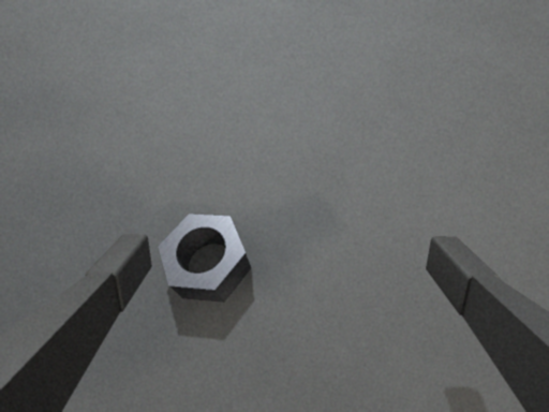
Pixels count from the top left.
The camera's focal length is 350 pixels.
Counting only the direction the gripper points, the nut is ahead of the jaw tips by 49 mm.
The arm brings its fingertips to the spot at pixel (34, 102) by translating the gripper 196 mm to the left, 40 mm up and 167 mm forward.
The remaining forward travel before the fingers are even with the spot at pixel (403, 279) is 33 mm.
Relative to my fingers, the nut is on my left.
